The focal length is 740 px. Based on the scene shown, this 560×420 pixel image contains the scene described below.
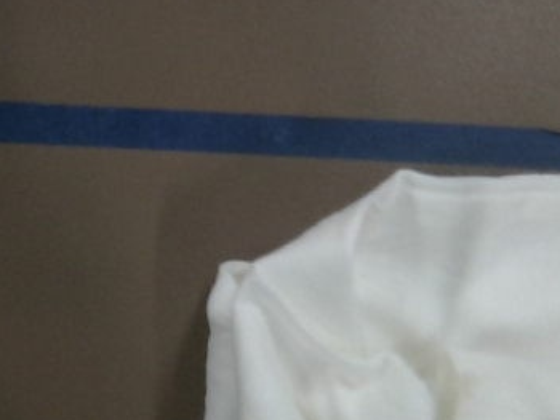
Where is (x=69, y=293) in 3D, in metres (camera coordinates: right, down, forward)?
(-0.049, 0.019, 0.169)

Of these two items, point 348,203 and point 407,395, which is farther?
point 348,203

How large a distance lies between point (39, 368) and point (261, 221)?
61 mm

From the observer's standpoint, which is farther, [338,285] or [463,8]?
[463,8]

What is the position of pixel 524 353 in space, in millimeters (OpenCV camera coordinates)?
(53, 31, 163)

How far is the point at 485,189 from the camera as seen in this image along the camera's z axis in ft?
0.556

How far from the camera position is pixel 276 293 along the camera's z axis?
0.521 feet

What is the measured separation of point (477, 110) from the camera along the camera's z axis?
182 mm

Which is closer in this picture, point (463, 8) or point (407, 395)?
point (407, 395)

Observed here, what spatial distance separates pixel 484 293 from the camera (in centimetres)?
16.3

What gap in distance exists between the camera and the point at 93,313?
169 mm

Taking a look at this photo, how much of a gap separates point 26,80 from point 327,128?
72 millimetres

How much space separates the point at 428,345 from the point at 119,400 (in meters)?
0.070

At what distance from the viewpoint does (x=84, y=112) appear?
0.175 meters

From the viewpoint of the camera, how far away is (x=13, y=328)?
168 millimetres

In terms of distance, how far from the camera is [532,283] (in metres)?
0.165

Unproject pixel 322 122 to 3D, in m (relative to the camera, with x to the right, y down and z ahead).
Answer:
(0.010, -0.021, 0.178)

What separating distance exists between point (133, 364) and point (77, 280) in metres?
0.024

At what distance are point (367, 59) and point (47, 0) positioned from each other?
0.078m

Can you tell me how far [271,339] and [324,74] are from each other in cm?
6.5

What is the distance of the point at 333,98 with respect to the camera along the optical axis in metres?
0.179
